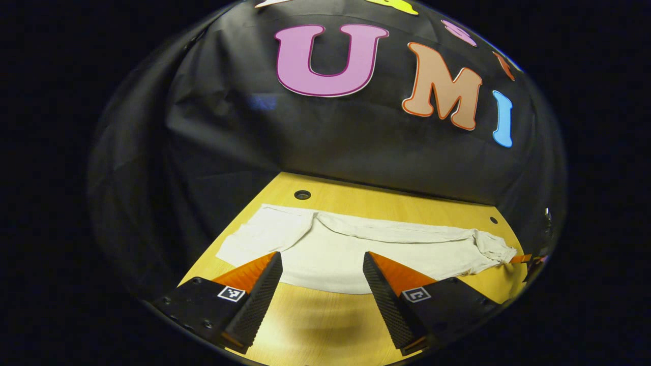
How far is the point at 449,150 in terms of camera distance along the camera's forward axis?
37.5 centimetres

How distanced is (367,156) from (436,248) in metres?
0.34

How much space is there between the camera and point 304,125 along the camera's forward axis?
0.42m

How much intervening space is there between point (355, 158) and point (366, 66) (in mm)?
294

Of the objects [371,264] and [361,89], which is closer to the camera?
[371,264]

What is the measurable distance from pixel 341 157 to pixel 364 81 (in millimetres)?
257

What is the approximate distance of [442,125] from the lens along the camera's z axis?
0.33 metres

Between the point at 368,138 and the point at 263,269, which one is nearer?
the point at 263,269

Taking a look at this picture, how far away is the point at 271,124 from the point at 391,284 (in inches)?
19.00

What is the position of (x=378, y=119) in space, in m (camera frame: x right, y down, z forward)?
(0.137, -0.193, 0.371)

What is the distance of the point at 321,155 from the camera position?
18.63 inches

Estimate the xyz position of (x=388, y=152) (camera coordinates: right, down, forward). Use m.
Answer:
(0.181, -0.108, 0.430)

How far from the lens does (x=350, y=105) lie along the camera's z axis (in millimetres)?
361

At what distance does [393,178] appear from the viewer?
48.2 cm

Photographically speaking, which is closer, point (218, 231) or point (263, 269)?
point (263, 269)

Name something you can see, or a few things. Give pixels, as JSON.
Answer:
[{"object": "yellow table", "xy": [407, 208]}, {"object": "bunched waist", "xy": [491, 249]}]

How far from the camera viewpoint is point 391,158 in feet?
1.44

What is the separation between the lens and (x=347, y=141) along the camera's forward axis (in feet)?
1.42
